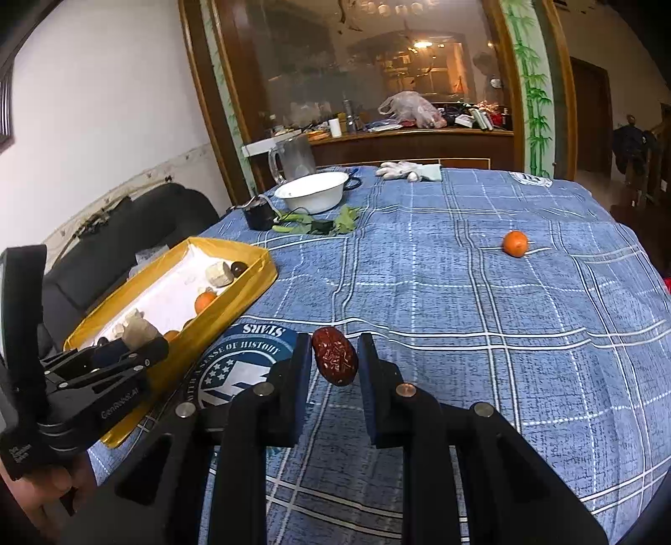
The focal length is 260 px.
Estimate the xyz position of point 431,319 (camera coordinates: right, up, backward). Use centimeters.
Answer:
(9.4, -4.1, -23.2)

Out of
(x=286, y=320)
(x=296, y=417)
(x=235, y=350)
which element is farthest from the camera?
(x=286, y=320)

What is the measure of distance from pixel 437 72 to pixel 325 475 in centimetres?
121.2

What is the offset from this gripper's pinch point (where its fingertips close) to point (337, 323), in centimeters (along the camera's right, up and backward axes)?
(0.4, -1.0, -12.1)

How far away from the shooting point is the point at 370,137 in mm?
869

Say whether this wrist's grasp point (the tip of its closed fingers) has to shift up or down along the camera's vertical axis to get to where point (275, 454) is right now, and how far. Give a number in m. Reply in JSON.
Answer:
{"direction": "down", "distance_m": 0.093}

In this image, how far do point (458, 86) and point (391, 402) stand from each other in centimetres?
115.5

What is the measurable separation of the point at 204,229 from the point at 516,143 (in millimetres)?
1464

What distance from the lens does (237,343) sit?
0.254m

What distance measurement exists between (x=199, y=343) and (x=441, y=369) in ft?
0.775

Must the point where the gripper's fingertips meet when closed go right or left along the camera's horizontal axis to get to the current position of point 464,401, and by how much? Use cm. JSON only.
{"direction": "right", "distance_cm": 9.7}

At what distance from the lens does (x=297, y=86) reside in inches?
40.63

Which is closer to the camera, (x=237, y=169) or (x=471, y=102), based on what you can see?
(x=471, y=102)

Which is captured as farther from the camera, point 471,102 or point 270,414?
point 471,102

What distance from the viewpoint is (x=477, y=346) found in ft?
0.630

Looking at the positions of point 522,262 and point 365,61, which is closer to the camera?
point 522,262

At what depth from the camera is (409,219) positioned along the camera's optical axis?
39.9cm

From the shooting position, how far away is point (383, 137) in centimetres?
85.0

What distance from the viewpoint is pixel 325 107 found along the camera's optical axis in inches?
41.44

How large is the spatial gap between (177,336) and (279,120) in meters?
1.344

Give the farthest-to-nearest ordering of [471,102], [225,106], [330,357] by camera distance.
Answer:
[225,106]
[471,102]
[330,357]

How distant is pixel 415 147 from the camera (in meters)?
0.831

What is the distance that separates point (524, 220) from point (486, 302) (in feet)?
0.705

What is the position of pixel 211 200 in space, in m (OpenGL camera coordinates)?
(-0.777, 0.491, -1.489)

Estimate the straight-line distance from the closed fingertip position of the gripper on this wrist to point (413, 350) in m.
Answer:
0.108

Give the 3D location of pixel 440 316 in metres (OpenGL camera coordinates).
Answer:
(0.104, -0.038, -0.231)

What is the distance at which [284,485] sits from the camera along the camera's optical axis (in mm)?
131
